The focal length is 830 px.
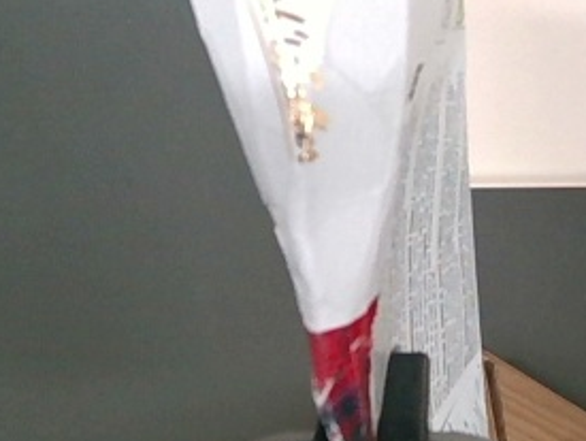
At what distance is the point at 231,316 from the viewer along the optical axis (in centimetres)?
58.0

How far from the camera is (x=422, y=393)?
149mm

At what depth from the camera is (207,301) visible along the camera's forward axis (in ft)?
1.90

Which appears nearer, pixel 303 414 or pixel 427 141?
pixel 427 141

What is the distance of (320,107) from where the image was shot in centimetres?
12.0

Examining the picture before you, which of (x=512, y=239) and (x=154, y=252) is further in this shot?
(x=154, y=252)

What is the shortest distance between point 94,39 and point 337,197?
0.45 m

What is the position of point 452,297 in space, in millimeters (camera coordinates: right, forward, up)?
(33, 172, -16)

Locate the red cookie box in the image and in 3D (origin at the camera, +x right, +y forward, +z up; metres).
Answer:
(310, 11), at (0.002, 0.117, 0.030)

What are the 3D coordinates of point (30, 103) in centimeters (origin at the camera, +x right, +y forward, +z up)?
(-16.4, 55.5, 7.6)

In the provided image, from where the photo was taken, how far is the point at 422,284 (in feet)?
0.52

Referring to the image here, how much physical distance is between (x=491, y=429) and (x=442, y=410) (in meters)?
0.33

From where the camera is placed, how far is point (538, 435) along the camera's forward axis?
501mm

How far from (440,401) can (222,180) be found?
0.40m

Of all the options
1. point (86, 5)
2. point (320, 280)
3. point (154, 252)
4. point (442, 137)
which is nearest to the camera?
point (320, 280)

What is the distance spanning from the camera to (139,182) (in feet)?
1.84

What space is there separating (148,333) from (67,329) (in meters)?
0.05

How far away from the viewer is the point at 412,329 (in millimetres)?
158
